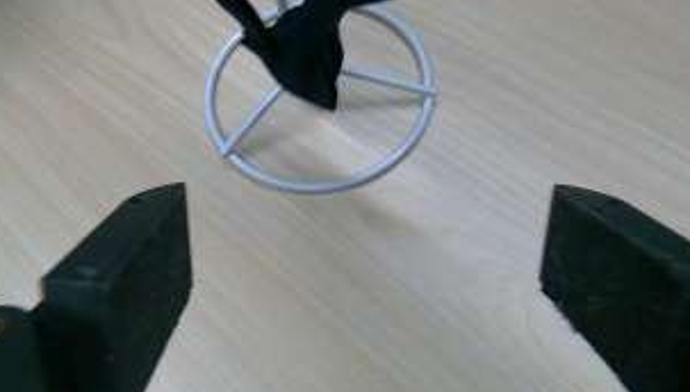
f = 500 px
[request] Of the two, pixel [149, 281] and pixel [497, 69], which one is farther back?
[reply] Pixel [497, 69].
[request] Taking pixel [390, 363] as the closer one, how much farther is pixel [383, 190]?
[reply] Roughly 0.036 m.
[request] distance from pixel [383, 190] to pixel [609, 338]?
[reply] Roughly 0.189 m.
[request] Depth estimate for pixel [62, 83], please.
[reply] Roughly 0.314 m.
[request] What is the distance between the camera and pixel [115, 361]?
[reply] Roughly 0.066 m.
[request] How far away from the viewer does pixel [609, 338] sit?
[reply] Roughly 0.082 m.
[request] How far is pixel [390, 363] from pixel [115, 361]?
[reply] Roughly 0.182 m.
